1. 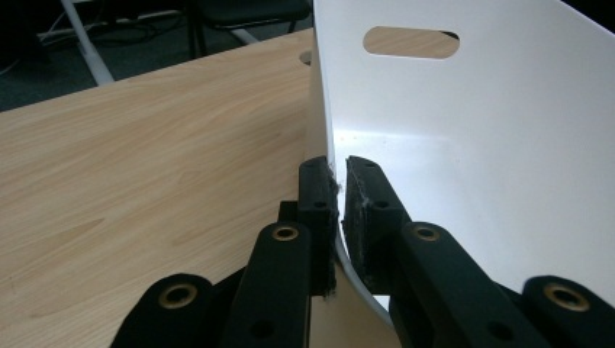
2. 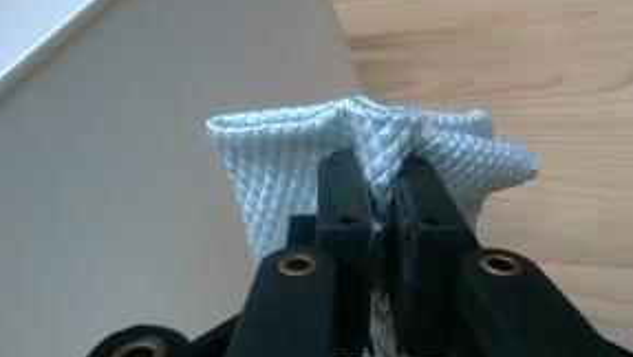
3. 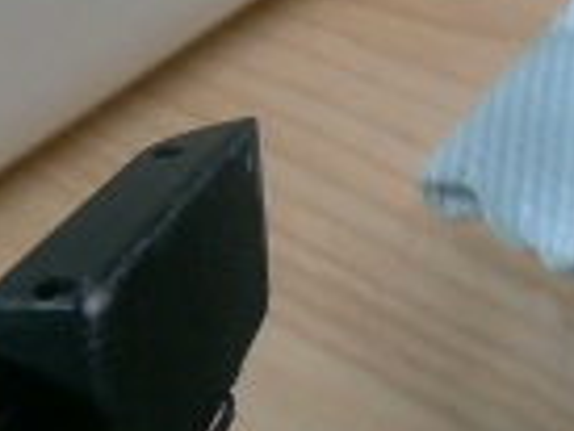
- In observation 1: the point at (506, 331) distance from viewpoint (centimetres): 4.7
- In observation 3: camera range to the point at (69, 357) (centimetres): 7.3
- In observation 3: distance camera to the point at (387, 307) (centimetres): 15.2
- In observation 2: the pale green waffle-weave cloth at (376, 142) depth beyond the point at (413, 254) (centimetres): 2.3
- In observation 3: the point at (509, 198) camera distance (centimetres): 14.0
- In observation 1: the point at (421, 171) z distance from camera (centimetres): 29.2
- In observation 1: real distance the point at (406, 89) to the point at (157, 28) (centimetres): 191.6
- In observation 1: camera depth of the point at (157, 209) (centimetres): 25.7
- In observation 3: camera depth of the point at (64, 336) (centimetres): 7.2
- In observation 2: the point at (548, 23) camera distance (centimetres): 28.2
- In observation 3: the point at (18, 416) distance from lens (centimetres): 7.5
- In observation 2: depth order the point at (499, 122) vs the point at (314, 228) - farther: point at (499, 122)
